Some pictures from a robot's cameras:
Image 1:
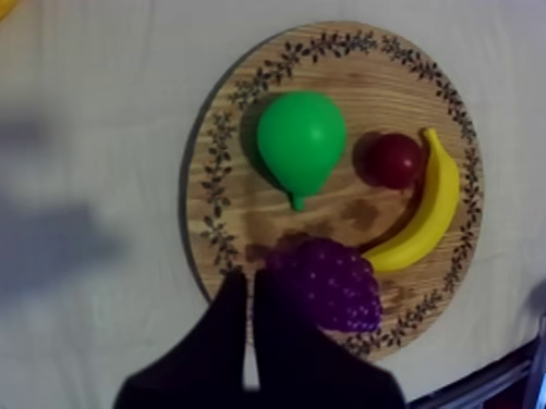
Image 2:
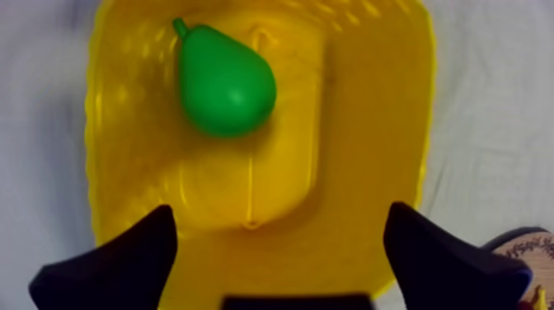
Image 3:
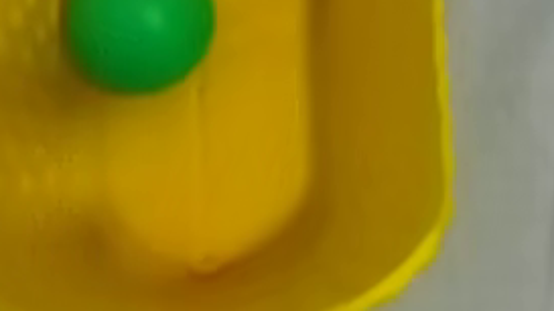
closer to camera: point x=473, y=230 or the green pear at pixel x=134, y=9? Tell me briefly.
The nearer one is the green pear at pixel x=134, y=9.
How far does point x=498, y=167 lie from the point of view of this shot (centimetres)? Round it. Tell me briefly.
It's about 39 centimeters away.
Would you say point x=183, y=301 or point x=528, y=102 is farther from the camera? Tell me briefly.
Point x=528, y=102 is the farther one.
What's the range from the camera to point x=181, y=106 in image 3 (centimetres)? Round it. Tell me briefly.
Close to 38 centimeters.
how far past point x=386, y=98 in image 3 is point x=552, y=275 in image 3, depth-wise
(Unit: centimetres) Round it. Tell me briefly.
Looks like 6 centimeters.
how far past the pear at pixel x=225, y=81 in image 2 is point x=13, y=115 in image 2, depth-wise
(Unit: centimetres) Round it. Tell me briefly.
4 centimeters.
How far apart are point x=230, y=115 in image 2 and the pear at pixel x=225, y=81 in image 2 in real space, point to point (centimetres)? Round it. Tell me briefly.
It comes to 2 centimeters.
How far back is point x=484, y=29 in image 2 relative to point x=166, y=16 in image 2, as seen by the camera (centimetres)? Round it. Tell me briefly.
About 8 centimeters further away.
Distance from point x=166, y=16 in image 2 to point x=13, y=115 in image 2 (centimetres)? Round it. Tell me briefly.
Roughly 20 centimeters in a straight line.
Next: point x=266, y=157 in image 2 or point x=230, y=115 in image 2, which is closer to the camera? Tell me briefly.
Point x=230, y=115 in image 2, it seems.
